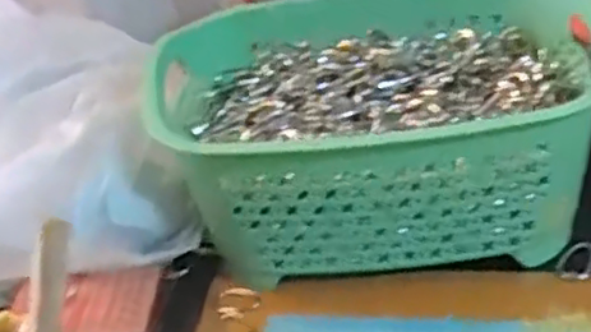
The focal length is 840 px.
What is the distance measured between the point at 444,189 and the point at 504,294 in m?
0.084

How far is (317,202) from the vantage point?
470 mm

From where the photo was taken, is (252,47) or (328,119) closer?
(328,119)

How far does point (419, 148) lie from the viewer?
0.445 m

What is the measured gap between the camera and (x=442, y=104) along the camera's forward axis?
0.551m

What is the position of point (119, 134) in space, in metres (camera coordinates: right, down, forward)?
(-0.105, -0.019, 0.512)

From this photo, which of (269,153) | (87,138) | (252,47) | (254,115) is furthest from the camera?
(252,47)

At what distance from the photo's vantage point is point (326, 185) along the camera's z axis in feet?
1.512

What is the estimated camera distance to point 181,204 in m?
0.535

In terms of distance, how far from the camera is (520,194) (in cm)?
46.9

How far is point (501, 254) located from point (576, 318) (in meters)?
0.057

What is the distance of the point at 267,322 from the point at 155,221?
9.5 cm

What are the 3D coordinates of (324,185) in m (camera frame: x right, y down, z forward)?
(0.016, 0.011, 0.461)

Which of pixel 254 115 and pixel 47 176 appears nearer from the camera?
pixel 47 176

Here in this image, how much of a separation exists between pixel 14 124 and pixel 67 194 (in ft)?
0.342

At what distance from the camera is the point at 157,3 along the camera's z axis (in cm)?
72.4

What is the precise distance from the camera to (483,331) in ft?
1.547

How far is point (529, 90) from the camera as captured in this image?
0.547 meters

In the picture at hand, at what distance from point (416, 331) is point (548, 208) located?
0.340ft

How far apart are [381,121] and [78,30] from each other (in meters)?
0.238

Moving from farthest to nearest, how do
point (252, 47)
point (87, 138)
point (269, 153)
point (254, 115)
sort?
point (252, 47)
point (254, 115)
point (87, 138)
point (269, 153)

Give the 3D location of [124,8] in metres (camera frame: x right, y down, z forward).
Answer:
(-0.144, -0.133, 0.725)

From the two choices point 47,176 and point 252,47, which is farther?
point 252,47
